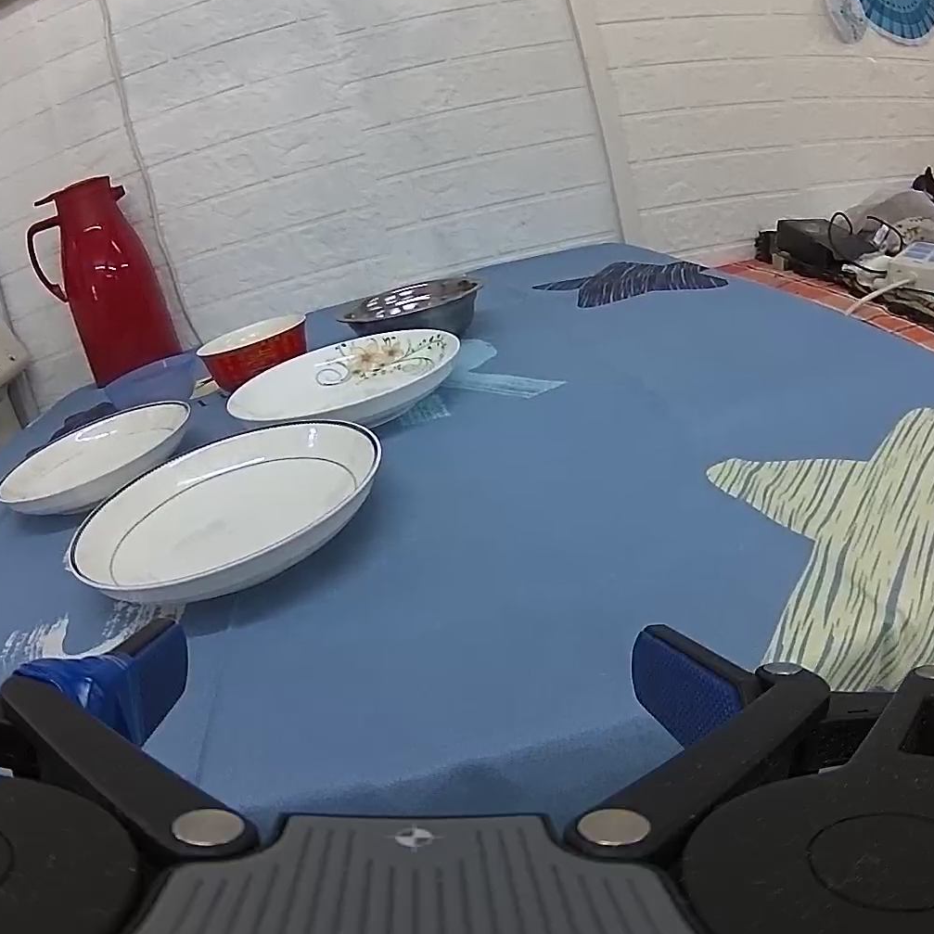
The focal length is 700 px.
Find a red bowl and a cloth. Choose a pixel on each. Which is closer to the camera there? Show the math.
Red bowl: at (255, 348), depth ≈ 59.7 cm
Cloth: at (441, 662), depth ≈ 24.4 cm
Comparison: 24.4 < 59.7
Closer: cloth
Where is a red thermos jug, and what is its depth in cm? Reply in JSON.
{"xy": [110, 289], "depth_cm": 86.6}
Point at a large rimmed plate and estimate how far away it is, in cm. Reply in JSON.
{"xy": [234, 511], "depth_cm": 38.6}
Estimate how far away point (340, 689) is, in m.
0.241
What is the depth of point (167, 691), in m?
0.119
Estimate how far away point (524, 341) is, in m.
0.583
